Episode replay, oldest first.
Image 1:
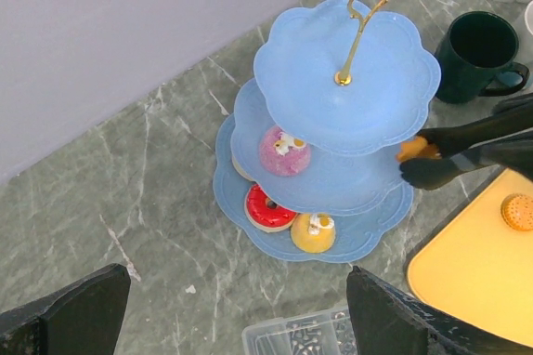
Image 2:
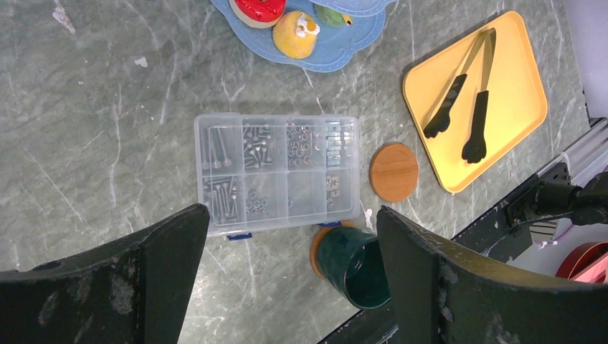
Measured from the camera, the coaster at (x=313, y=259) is 43.0 centimeters away.
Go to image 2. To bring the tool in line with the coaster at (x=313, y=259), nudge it right.
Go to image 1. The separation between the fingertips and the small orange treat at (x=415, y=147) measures 27.2 centimeters.
